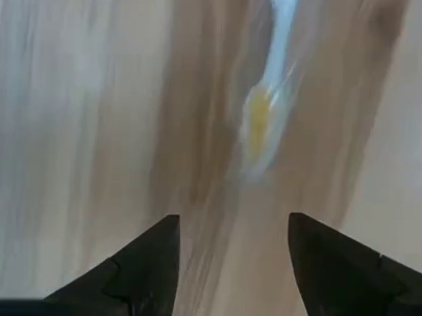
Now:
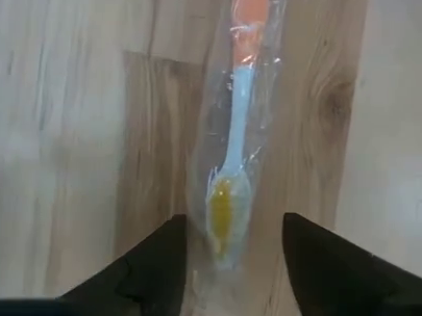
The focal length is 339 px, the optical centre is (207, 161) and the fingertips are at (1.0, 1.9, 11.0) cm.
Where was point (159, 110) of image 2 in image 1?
[205, 18]
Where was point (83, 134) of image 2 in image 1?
[129, 40]
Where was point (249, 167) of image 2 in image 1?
[287, 82]
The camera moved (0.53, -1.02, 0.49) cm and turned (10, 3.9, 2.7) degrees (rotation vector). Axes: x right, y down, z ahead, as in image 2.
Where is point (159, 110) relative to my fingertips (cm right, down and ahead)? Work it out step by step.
Same point in image 1: (205, 18)
Lens distortion: small
With the camera's turn undone = (205, 18) rotated by (-10, -3.9, -2.7) degrees = (178, 84)
Disparity in y = 84 - 110 = -26 px
Pixels from centre = 84 - 161 = -77 px
Depth = (focal length × move down - pixels from centre × move ahead) / disparity = (339 × (-1.02) - (-77) × 0.49) / (-26) = (-345.78 - (-37.73)) / (-26) = -308.05 / (-26) = 11.8 cm
Right of the camera = (x - centre x) × depth / focal length = (159 - 207) × 11.8 / 339 = -1.7 cm
Down from the camera = (y - centre y) × depth / focal length = (110 - 161) × 11.8 / 339 = -1.8 cm
Offset = (right, down, depth) - fingertips = (-1.7, -1.8, 11.8) - (1.0, 1.9, 11.0) = (-2.7, -3.7, 0.8) cm
Is that point where the fingertips would close? no
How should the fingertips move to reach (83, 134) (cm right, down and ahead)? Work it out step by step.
Same point in image 1: (129, 40)
Lens distortion: small
With the camera's turn undone = (129, 40) rotated by (-10, -3.9, -2.7) degrees = (104, 106)
Disparity in y = 106 - 134 = -28 px
Pixels from centre = 106 - 161 = -55 px
Depth = (focal length × move down - pixels from centre × move ahead) / disparity = (339 × (-1.02) - (-55) × 0.49) / (-28) = (-345.78 - (-26.95)) / (-28) = -318.83 / (-28) = 11.4 cm
Right of the camera = (x - centre x) × depth / focal length = (83 - 207) × 11.4 / 339 = -4.2 cm
Down from the camera = (y - centre y) × depth / focal length = (134 - 161) × 11.4 / 339 = -0.9 cm
Offset = (right, down, depth) - fingertips = (-4.2, -0.9, 11.4) - (1.0, 1.9, 11.0) = (-5.2, -2.8, 0.4) cm
Is that point where the fingertips would close? no
